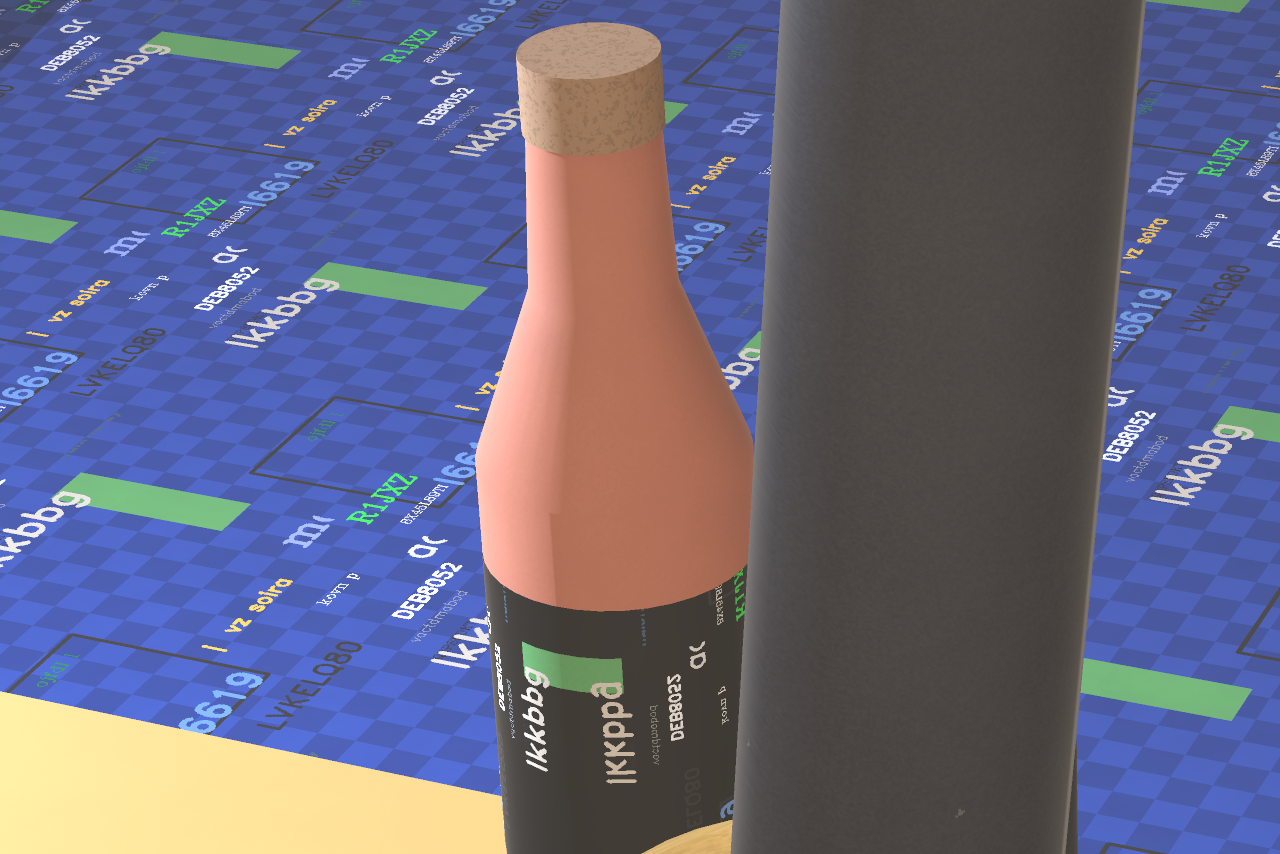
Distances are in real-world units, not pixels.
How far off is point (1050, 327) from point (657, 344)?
1.237 ft

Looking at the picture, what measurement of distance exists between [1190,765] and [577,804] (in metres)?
1.466

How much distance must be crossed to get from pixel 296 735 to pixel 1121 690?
0.452m

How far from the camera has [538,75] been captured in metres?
0.933

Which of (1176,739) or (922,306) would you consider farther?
(1176,739)

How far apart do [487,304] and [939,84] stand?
240.8cm

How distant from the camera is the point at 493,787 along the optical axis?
8.016 ft

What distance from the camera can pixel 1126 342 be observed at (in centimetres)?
287.1

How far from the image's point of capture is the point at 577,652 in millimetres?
976

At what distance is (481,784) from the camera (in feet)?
8.027

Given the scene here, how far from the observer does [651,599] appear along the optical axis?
96.9 cm

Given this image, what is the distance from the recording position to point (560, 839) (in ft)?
3.285

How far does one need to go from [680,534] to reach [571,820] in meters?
0.075

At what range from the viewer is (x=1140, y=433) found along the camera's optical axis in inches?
108.73

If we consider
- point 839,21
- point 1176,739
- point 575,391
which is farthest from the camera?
point 1176,739

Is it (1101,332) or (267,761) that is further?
(267,761)

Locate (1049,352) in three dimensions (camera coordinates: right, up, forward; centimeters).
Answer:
(5.2, 1.0, 58.5)

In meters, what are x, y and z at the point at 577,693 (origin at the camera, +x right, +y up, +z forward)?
(-0.013, -0.057, 0.981)

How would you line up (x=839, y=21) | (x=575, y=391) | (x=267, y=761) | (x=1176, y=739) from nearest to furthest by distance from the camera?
(x=839, y=21)
(x=575, y=391)
(x=267, y=761)
(x=1176, y=739)

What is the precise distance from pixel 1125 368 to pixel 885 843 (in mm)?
2246

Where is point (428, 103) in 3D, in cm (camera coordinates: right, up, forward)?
(-15.1, 23.1, 326.7)

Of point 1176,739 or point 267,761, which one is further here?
point 1176,739

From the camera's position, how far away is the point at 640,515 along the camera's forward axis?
95.9 cm
